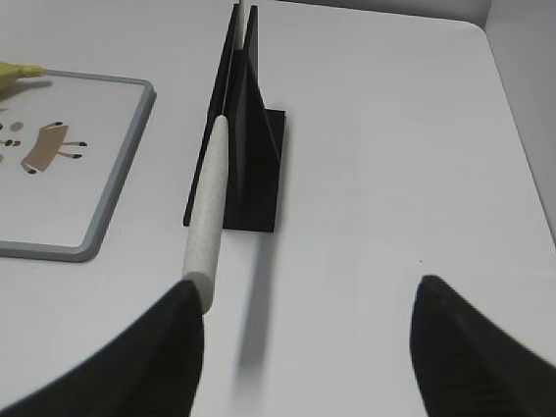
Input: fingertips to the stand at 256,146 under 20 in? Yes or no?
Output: yes
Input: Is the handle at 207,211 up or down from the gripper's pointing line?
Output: down
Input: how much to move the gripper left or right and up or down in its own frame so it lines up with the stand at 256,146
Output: left by 4.4 cm, then down by 5.1 cm
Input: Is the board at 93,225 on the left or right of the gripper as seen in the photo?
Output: left
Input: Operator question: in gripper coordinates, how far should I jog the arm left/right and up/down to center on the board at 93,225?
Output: left by 17.4 cm, then down by 9.7 cm
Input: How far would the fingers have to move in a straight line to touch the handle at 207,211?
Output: 17.6 cm
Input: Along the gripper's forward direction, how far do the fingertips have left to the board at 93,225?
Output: 26.5 cm
